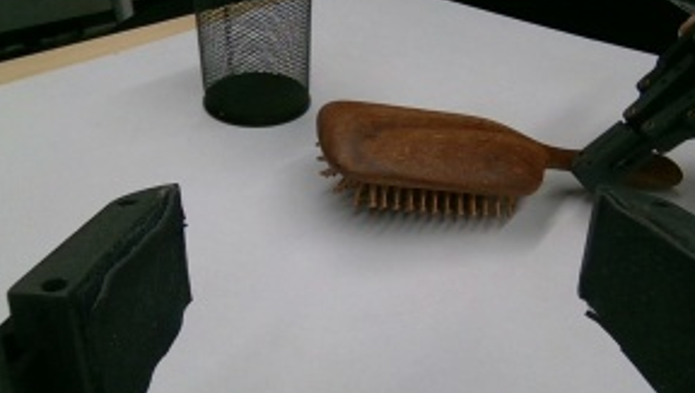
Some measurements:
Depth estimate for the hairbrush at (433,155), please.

29.6 centimeters.

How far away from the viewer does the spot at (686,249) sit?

7.9 centimeters.

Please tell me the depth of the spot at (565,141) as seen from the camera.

40.0 centimeters.

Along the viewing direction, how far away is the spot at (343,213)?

31.3 centimeters.

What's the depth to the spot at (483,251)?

29.2 centimeters.

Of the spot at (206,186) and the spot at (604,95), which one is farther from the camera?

The spot at (604,95).

